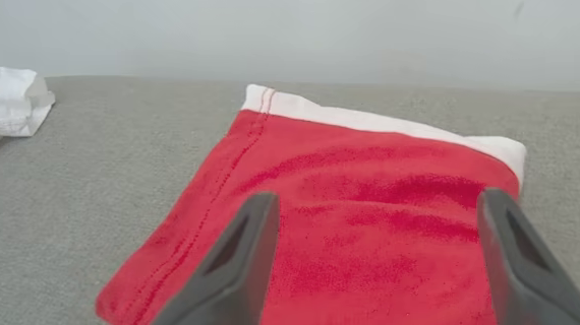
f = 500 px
The folded garment at <363, 275> vs the spot at <143, 74>, which is nearer the lens? Use a full sentence. Not visible? Then just say 'missing'.
Between the folded garment at <363, 275> and the spot at <143, 74>, the one more in the foreground is the folded garment at <363, 275>.
Between the spot at <304, 316> and the spot at <557, 53>, which is further from where the shot was taken? Use a full sentence.
In terms of distance to the camera, between the spot at <557, 53> and the spot at <304, 316> the larger belongs to the spot at <557, 53>.
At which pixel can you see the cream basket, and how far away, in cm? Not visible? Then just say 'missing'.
missing
how far is the spot at <185, 103> from the spot at <419, 146> in real life
Round it. Use a full sentence.
The spot at <419, 146> and the spot at <185, 103> sit about 27 centimeters from each other.
